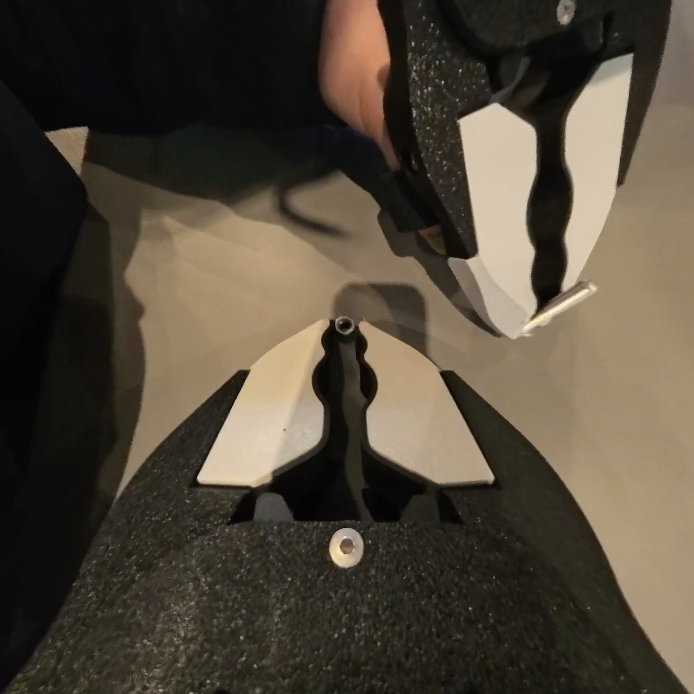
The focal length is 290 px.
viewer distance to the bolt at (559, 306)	110mm
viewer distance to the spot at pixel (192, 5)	111mm
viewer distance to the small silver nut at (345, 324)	144mm
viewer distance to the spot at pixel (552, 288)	120mm
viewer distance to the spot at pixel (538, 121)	97mm
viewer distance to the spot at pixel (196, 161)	167mm
